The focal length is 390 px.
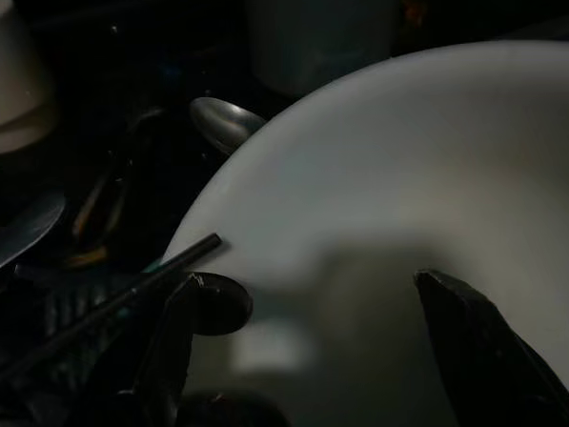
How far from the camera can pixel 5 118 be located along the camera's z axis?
25.6cm

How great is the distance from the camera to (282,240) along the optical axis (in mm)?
121

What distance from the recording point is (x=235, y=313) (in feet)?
0.351

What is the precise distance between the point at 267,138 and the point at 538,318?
3.66 inches

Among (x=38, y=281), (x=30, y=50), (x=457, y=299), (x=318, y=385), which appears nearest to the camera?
(x=457, y=299)

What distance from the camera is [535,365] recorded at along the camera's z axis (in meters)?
0.071

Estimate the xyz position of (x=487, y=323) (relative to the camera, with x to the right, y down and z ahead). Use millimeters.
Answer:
(42, 23, 80)

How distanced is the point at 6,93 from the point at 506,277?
299 mm

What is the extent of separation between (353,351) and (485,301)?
0.152 feet

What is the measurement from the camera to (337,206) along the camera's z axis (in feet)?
0.401

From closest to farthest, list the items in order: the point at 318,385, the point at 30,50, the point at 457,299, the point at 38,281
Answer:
the point at 457,299 → the point at 318,385 → the point at 38,281 → the point at 30,50

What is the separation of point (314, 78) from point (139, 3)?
182 mm

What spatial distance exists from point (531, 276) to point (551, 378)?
0.050m

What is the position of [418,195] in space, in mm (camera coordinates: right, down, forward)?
(42, -5, 120)

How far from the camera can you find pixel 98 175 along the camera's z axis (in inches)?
9.58

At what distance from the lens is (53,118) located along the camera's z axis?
0.939 ft

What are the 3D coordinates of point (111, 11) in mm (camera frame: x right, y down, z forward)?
(-152, -176, 332)

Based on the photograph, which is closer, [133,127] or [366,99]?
[366,99]

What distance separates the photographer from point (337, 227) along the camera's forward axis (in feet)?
0.406

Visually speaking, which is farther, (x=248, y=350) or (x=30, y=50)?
(x=30, y=50)

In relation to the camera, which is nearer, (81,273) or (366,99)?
(366,99)

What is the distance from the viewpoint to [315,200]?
12.0cm

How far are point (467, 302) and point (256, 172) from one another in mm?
64
